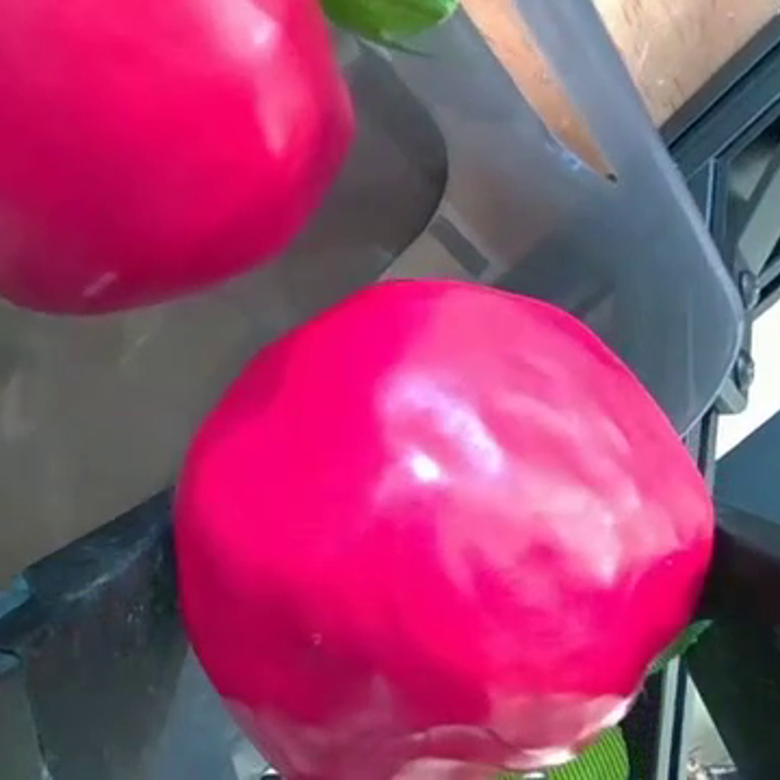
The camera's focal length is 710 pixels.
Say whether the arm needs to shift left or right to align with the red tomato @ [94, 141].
For the red tomato @ [94, 141], it's left.
